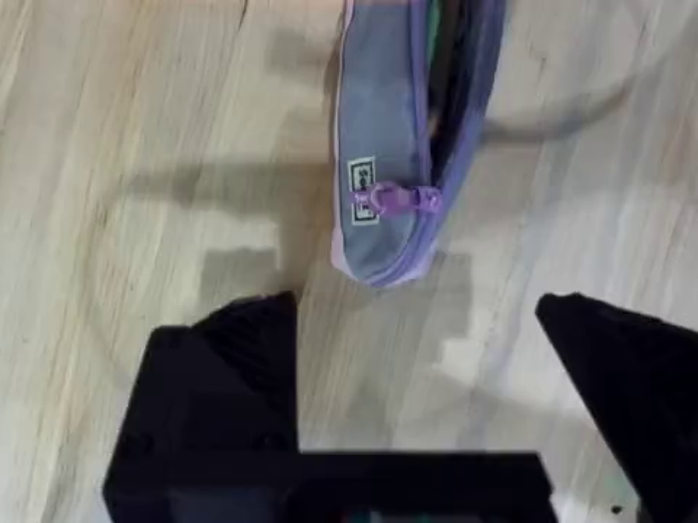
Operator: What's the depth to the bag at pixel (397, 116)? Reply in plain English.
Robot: The bag at pixel (397, 116) appears at a camera distance of 29.6 cm.
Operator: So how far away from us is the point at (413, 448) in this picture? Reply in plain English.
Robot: Relative to the camera, the point at (413, 448) sits at a depth of 40.5 cm.
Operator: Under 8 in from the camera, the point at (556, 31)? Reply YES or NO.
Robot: NO
